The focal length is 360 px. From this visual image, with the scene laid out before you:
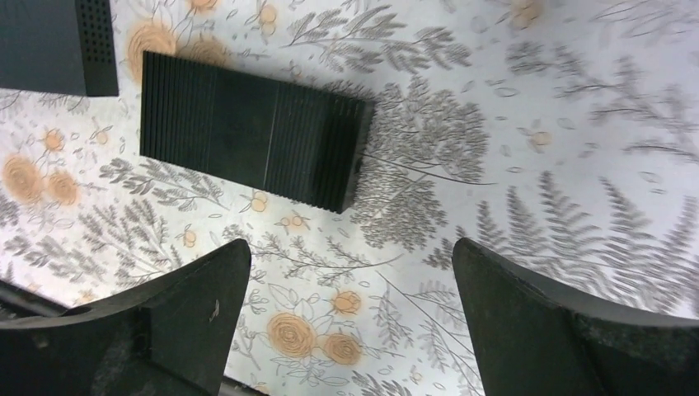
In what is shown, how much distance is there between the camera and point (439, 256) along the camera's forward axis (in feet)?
0.748

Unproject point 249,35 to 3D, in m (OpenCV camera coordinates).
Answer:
(-0.064, -0.104, 0.221)

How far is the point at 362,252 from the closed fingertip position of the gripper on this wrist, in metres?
0.092

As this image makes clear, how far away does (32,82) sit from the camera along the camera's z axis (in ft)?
0.778

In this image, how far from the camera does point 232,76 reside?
0.203 metres

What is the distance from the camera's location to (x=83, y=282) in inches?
12.20

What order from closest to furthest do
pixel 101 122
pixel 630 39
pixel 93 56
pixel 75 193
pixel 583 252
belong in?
pixel 630 39 < pixel 583 252 < pixel 93 56 < pixel 101 122 < pixel 75 193

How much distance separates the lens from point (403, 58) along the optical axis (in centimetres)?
20.3

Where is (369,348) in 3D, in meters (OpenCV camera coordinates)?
(0.012, 0.106, 0.257)

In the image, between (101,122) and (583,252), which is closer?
(583,252)

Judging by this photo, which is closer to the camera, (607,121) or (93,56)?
(607,121)

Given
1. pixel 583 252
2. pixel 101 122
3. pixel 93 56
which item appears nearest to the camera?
pixel 583 252

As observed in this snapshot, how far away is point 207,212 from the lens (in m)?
0.261

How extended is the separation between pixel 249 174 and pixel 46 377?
169 millimetres

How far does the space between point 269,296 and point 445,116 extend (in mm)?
178

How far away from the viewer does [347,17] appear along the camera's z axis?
8.07 inches

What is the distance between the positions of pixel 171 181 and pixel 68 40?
10.6cm

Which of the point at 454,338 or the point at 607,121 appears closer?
the point at 607,121

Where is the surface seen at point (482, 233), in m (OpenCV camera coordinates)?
(0.079, 0.019, 0.218)

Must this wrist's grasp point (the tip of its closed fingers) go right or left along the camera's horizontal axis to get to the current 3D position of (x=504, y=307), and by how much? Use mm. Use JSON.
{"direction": "right", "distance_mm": 43}

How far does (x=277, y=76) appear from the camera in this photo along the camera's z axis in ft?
0.733

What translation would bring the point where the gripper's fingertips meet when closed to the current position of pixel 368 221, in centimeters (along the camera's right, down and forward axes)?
(1.1, -0.6, 8.4)

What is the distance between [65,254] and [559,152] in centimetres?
38.8

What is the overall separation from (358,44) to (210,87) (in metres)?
0.090

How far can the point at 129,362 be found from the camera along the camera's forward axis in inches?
2.74

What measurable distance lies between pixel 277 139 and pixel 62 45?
156 millimetres

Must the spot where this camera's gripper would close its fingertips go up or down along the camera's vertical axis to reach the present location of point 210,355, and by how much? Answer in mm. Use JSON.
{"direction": "down", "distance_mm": 29}
